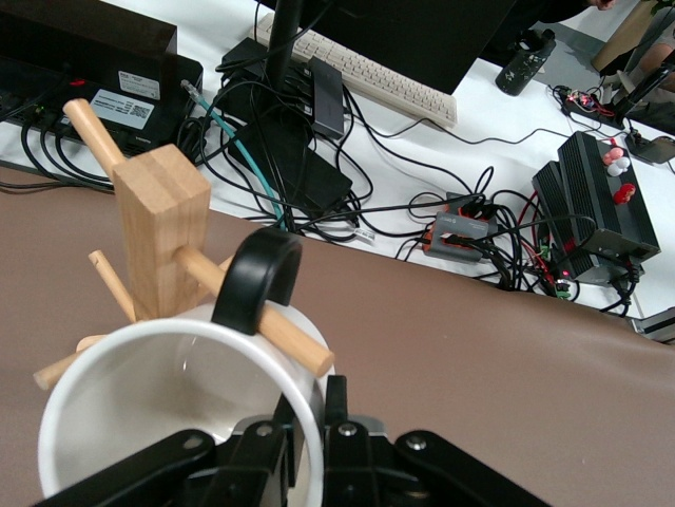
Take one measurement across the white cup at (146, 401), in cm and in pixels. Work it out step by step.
True size ≈ 9.4 cm
Opposite edges: (49, 398), (322, 408)
Size in pixels = sqrt((322 - 49)^2 + (408 - 398)^2) = 273 px
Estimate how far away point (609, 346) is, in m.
0.656
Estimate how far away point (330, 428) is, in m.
0.120
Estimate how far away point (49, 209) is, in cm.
48.0
